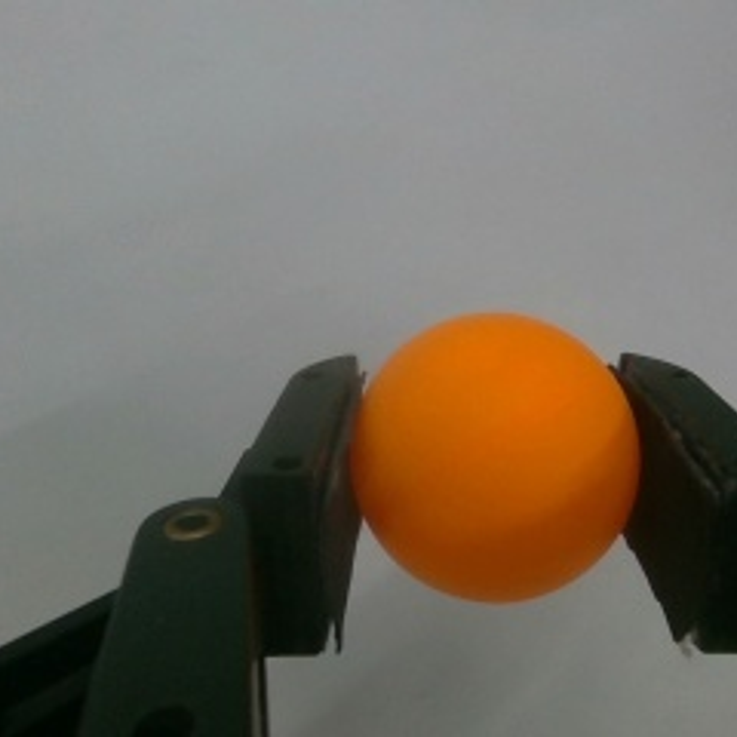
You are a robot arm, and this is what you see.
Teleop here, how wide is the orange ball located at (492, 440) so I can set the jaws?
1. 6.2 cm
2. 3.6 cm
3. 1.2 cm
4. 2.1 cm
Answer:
2
